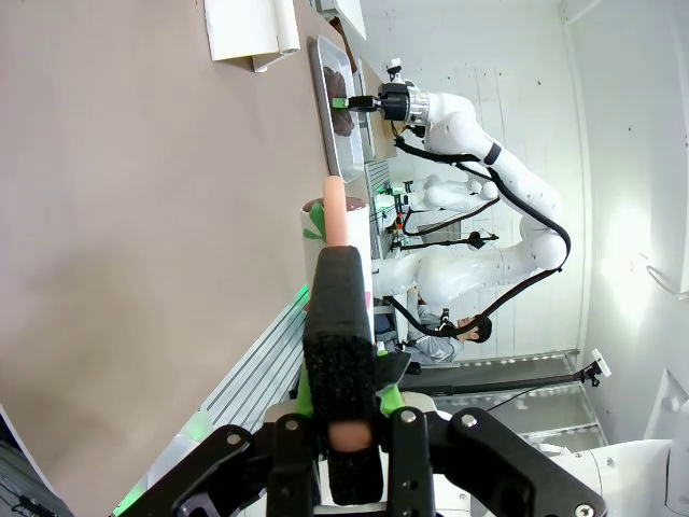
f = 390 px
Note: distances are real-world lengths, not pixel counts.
Q: need distance point x=488, y=359 to point x=537, y=173
A: 2.302 metres
Q: How far is point x=345, y=164 from where the picture was taken?
A: 0.984 metres
Q: How far are point x=225, y=238 and point x=36, y=236 from each other?
A: 0.246 metres
Q: Guess how far point x=211, y=126 is from the lens.
A: 0.405 metres
Q: Which sits in front relative to the camera, point x=225, y=238 or point x=62, y=222?
A: point x=62, y=222
Q: I'm trying to figure out if point x=537, y=173 or point x=36, y=236 is closer to the camera. Which?
A: point x=36, y=236
